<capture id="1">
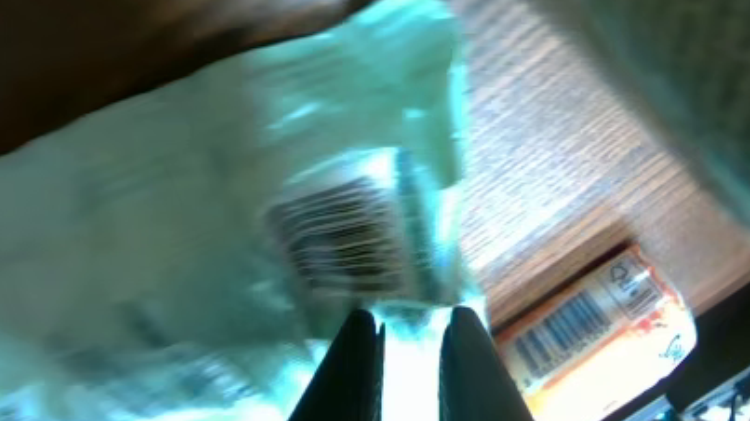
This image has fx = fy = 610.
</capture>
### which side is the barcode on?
right

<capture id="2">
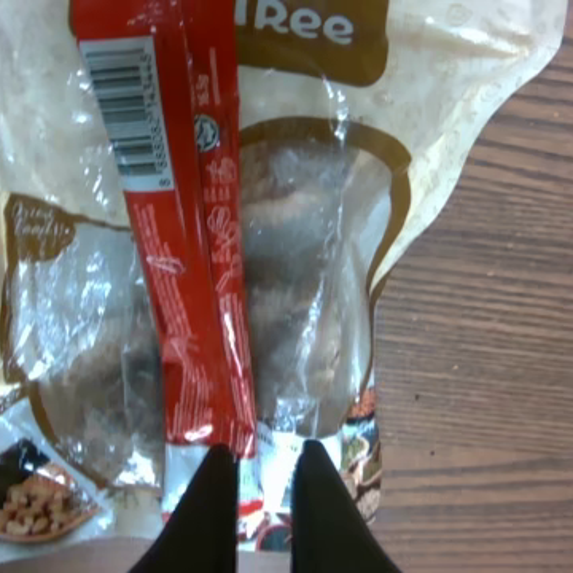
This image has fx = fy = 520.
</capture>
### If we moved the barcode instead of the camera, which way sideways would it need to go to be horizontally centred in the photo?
right

